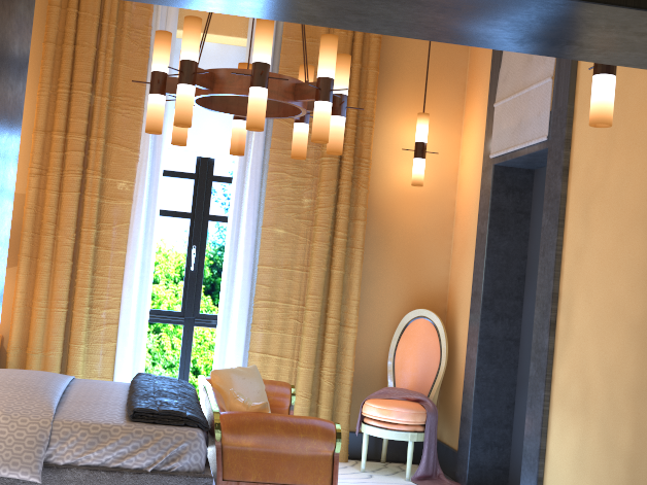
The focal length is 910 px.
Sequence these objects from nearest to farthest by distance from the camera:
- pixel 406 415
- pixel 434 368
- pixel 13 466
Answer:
pixel 13 466 < pixel 406 415 < pixel 434 368

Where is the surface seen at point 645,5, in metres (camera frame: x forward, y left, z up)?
(2.62, -0.90, 0.67)

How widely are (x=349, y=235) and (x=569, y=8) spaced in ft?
13.4

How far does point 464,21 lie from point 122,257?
4.03 m

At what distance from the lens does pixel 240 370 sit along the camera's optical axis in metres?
5.62

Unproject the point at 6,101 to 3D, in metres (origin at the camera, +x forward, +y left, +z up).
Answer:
(2.55, 0.90, 0.40)

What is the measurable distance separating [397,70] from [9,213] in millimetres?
4541

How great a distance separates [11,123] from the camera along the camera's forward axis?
2.68 m

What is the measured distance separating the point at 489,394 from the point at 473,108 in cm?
211

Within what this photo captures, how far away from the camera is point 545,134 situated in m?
5.35

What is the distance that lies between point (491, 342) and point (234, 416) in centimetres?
240

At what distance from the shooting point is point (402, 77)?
6912mm

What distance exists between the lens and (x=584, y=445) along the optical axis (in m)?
4.63

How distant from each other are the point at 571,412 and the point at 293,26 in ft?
11.2

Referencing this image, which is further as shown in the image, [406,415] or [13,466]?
[406,415]

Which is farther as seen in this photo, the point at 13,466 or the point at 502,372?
the point at 502,372

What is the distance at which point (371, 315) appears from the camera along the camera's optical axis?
6.82 m

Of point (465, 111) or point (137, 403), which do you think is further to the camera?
point (465, 111)

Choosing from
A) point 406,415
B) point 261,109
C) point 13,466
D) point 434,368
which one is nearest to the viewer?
point 13,466

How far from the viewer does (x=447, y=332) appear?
6.86m

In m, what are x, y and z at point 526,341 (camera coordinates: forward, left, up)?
(6.06, -1.33, -0.65)

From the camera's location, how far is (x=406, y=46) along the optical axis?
22.7 ft

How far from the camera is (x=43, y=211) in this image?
20.4 feet
